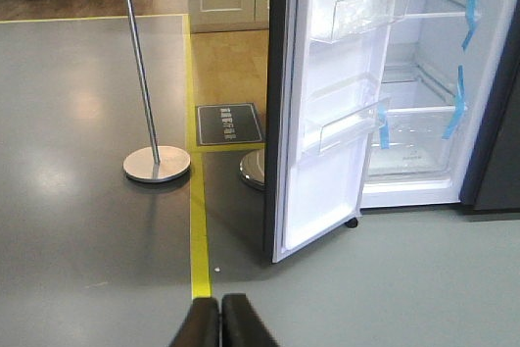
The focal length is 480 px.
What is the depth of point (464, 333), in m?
1.22
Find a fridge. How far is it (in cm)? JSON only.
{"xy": [354, 48], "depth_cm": 116.2}
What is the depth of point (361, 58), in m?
1.20
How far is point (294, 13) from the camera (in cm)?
100.4
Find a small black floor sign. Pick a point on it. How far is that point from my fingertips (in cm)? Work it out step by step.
Where the fingertips would meet: pixel (219, 328), depth ≈ 12.0 cm
Small black floor sign: pixel (231, 123), depth ≈ 229.1 cm
Ahead = object depth - fingertip depth = 229.1 - 12.0 = 217.1 cm
Right of the fingertips ≈ 6.3 cm
Down from the fingertips ≈ -42.5 cm
Straight-line distance = √(ahead² + right² + down²) = √(217.1² + 6.3² + (-42.5)²) = 221.3 cm
